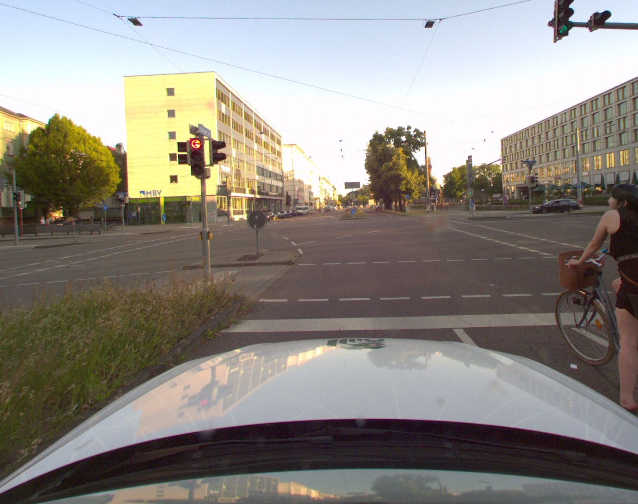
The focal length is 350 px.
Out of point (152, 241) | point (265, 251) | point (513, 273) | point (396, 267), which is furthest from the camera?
point (152, 241)

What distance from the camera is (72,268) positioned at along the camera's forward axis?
13008 mm

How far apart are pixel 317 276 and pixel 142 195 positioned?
2175 inches

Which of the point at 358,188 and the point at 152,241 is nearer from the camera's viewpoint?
the point at 152,241

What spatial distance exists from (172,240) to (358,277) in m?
16.2

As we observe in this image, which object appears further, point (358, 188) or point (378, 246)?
point (358, 188)

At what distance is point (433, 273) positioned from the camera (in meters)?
7.93

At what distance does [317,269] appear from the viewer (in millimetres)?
9243

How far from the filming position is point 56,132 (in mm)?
48269

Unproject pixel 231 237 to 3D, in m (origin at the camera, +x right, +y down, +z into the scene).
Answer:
(-4.96, -0.90, 21.13)

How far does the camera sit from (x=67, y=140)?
48348mm

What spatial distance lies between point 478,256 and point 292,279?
5729 millimetres

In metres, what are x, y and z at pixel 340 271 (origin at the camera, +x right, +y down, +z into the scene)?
(0.57, 0.46, 8.71)

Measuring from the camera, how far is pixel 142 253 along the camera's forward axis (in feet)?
52.5

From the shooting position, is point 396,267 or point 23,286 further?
point 23,286

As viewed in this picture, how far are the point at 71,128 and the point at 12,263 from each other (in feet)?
143

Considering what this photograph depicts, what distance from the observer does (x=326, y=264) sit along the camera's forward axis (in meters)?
9.75

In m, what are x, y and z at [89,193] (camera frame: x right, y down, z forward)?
(-32.04, -8.42, 52.33)

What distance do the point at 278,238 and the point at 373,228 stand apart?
6.95 meters

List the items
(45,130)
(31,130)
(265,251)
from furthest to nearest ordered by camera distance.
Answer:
(31,130) → (45,130) → (265,251)

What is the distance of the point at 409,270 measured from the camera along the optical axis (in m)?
8.37

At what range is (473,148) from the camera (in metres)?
24.3

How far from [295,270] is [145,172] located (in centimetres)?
5427
